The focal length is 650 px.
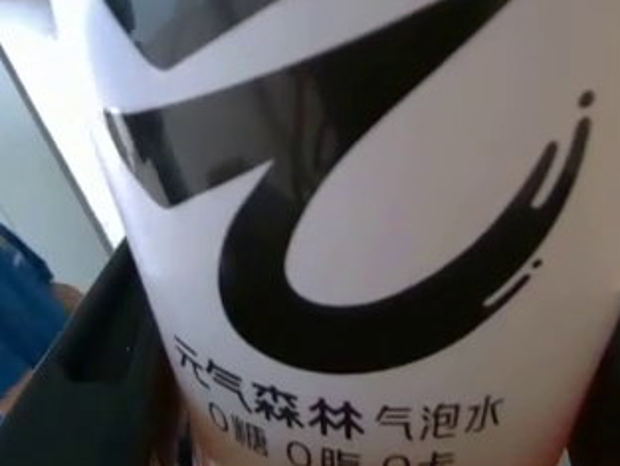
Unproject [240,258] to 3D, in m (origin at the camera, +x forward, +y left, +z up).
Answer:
(0.061, 0.006, -0.002)

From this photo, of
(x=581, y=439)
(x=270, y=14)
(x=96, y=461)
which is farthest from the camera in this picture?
(x=581, y=439)

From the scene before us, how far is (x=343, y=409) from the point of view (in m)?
0.070

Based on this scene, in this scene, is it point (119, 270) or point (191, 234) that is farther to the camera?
point (119, 270)

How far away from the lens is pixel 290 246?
0.059m

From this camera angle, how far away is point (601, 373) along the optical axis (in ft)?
0.278

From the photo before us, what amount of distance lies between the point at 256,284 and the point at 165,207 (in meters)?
0.011

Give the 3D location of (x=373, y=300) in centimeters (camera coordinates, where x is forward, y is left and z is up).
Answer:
(6.1, -0.6, -0.6)

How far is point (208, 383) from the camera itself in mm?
75

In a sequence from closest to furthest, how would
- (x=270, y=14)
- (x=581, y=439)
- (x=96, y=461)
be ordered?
(x=270, y=14), (x=96, y=461), (x=581, y=439)

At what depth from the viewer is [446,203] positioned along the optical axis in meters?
0.055

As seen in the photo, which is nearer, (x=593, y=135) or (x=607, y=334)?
(x=593, y=135)

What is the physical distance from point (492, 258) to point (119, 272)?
5.7 cm

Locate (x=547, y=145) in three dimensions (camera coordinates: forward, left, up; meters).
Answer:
(0.053, -0.020, 0.007)

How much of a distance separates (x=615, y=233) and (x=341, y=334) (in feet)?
0.091

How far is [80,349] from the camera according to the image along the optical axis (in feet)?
0.276

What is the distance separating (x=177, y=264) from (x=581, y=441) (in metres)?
0.062

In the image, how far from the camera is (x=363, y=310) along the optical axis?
6.2cm

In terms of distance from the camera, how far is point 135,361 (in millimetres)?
82

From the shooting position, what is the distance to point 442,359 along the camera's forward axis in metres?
0.065

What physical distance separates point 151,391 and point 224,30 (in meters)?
0.048

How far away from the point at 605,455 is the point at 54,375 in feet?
0.228

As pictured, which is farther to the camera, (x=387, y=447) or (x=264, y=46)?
(x=387, y=447)
